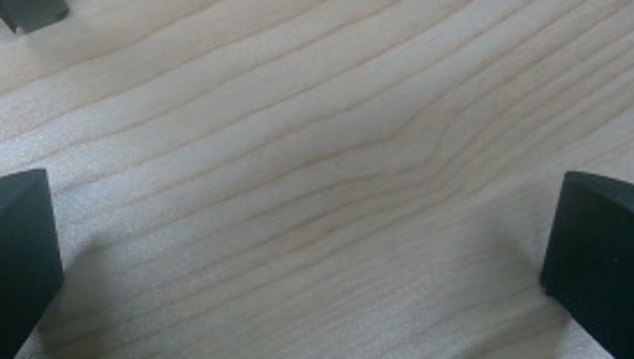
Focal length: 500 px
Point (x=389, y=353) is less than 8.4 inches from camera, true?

Yep.

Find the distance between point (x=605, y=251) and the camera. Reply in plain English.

Looks like 3.0 inches.

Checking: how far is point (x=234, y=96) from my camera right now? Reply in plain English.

4.3 inches, roughly.

